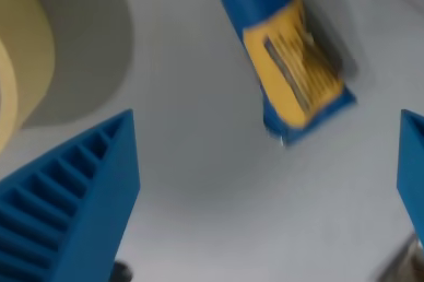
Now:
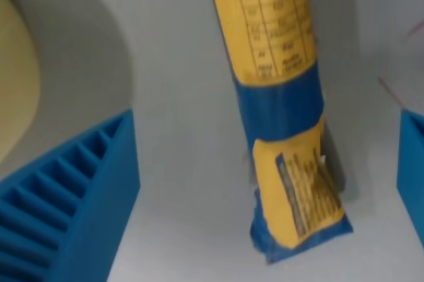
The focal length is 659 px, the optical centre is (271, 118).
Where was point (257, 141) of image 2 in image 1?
[244, 30]
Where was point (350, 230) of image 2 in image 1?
[353, 99]
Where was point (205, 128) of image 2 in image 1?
[204, 39]
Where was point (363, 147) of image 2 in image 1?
[350, 22]
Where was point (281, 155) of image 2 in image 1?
[267, 38]
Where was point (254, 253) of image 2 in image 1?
[278, 147]
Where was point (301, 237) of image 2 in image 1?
[307, 113]
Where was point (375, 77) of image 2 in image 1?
out of view
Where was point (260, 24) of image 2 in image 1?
out of view
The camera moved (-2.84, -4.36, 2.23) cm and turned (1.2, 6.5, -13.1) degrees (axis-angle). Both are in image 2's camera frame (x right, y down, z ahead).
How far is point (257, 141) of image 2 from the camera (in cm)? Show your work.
Match in image 1: (244, 30)
Lens distortion: small
Without the rotation = (244, 30) rotated by (-1.2, -6.5, 13.1) degrees = (189, 31)
Disparity in y = 31 - 141 = -110 px
Pixels from centre = 31 - 118 = -87 px
Depth = (focal length * move down - pixels from centre * move ahead) / disparity = (659 * (-4.36) - (-87) * 2.23) / (-110) = (-2873.24 - (-194.01)) / (-110) = -2679.23 / (-110) = 24.4 cm
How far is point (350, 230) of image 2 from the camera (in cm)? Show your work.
Match in image 1: (353, 99)
Lens distortion: small
Without the rotation = (353, 99) rotated by (-1.2, -6.5, 13.1) degrees = (279, 123)
Disparity in y = 123 - 230 = -107 px
Pixels from centre = 123 - 118 = 5 px
Depth = (focal length * move down - pixels from centre * move ahead) / disparity = (659 * (-4.36) - 5 * 2.23) / (-107) = (-2873.24 - 11.15) / (-107) = -2884.39 / (-107) = 27.0 cm
